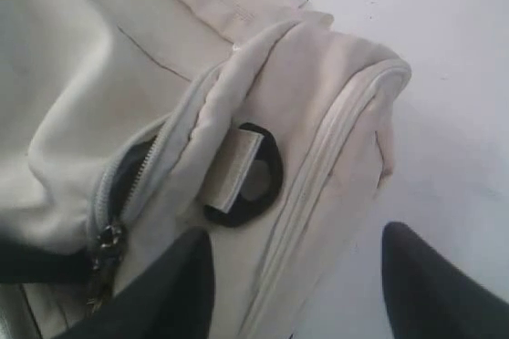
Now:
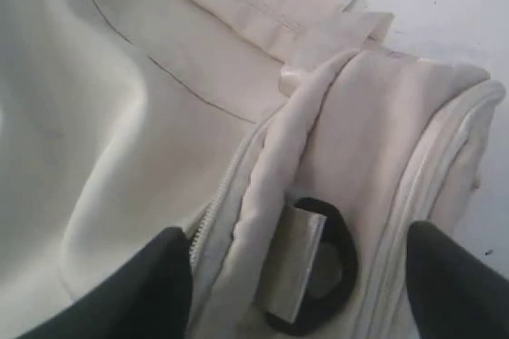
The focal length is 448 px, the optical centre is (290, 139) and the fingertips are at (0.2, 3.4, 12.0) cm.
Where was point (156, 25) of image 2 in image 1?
out of view
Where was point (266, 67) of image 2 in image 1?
[219, 46]
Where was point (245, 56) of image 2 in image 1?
[198, 35]
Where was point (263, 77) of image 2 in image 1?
[214, 53]
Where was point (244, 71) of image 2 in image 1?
[195, 47]
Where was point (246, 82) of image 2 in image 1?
[197, 56]
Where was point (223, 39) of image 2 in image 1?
[181, 17]
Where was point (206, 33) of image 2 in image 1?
[163, 10]
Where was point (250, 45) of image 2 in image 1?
[205, 25]
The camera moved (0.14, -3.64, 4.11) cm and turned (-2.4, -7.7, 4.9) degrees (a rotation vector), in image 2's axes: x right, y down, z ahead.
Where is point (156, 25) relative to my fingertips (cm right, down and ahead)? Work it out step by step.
In image 1: out of view, so can't triangulate
Depth: about 33.7 cm
Right of the camera = (x - centre x) * depth / focal length = (156 - 290) * 33.7 / 448 = -10.1 cm
Down from the camera = (y - centre y) * depth / focal length = (25 - 139) * 33.7 / 448 = -8.6 cm
Offset = (right, down, depth) - fingertips = (-10.1, -8.6, 33.7) - (0.2, 3.4, 12.0) = (-10.3, -12.0, 21.7) cm
Between the fingers? no
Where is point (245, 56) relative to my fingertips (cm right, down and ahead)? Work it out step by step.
In image 1: (198, 35)
Lens distortion: small
Corrected for the turn = (198, 35) rotated by (2.4, 7.7, -4.9) degrees = (250, 23)
Shift in y = 23 - 56 = -33 px
Pixels from centre = 23 - 139 = -116 px
Depth = (focal length * move down - pixels from centre * move ahead) / shift = (448 * (-3.64) - (-116) * 4.11) / (-33) = (-1630.72 - (-476.76)) / (-33) = -1153.96 / (-33) = 35.0 cm
Right of the camera = (x - centre x) * depth / focal length = (245 - 290) * 35.0 / 448 = -3.5 cm
Down from the camera = (y - centre y) * depth / focal length = (56 - 139) * 35.0 / 448 = -6.5 cm
Offset = (right, down, depth) - fingertips = (-3.5, -6.5, 35.0) - (0.2, 3.4, 12.0) = (-3.7, -9.9, 23.0) cm
Between the fingers? no
